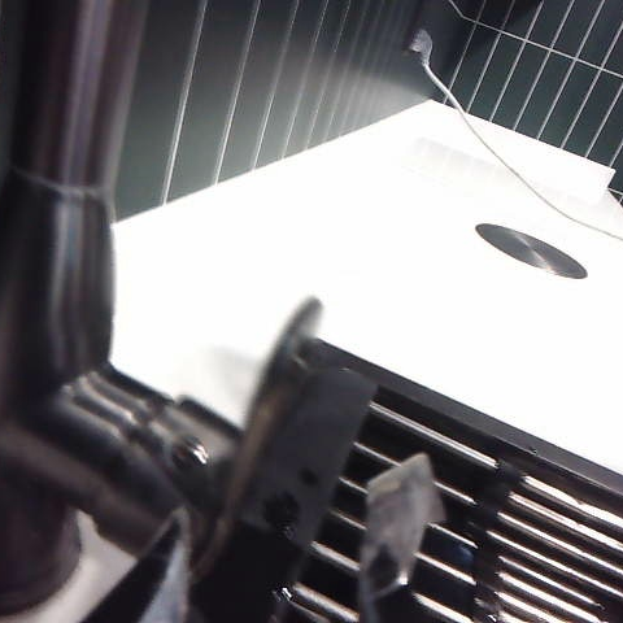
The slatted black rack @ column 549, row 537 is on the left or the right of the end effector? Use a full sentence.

Aligning the TCP with the slatted black rack requires a shift to the right.

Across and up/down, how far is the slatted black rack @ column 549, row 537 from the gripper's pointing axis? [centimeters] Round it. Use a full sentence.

To center the slatted black rack @ column 549, row 537 on the tool axis, the gripper moves 15 centimetres to the right and 22 centimetres down.

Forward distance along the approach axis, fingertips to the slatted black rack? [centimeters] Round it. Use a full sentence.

Along where the gripper points, the separation between its tips and the slatted black rack is 19 centimetres.

